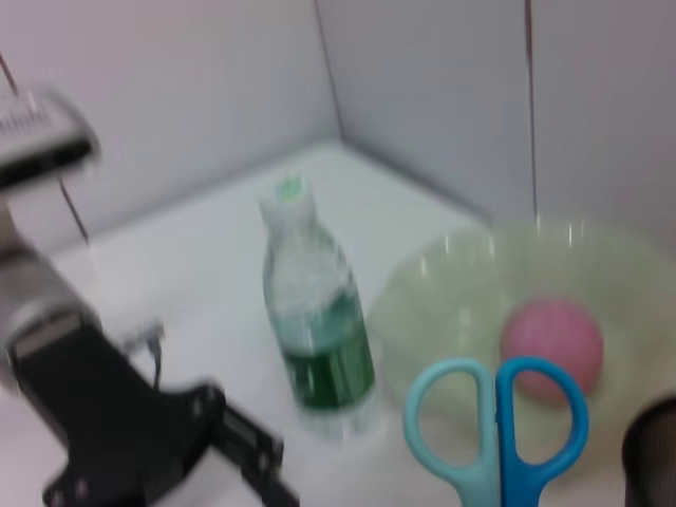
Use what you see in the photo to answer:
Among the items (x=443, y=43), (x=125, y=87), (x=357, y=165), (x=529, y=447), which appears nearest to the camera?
(x=529, y=447)

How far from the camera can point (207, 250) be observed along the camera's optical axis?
0.778 metres

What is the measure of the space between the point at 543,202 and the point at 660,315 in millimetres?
168

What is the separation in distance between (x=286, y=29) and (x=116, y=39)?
0.231m

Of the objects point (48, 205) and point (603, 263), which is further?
point (48, 205)

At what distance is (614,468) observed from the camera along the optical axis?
436 millimetres

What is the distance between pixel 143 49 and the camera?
79.2 cm

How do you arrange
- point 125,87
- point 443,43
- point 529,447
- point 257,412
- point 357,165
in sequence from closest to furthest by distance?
point 529,447 < point 257,412 < point 443,43 < point 125,87 < point 357,165

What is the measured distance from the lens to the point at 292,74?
92.1 cm

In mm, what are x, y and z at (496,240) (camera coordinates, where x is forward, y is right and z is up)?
(627, 149, 14)

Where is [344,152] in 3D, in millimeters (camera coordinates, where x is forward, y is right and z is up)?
(980, 0, 157)

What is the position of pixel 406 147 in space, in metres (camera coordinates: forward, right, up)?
(0.830, 0.079, 0.140)

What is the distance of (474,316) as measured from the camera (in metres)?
0.590

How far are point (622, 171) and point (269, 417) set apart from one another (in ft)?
1.152

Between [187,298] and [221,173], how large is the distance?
28.6cm

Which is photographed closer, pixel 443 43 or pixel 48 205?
pixel 443 43

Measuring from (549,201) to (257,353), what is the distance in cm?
31.5

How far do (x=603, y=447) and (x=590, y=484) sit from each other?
30 mm

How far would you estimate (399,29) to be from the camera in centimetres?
72.4

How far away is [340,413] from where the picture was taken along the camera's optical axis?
489mm

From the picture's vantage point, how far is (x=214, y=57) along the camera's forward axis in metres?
0.847

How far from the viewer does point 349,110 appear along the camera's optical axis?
0.933 m

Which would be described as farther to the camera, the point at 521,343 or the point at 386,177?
the point at 386,177
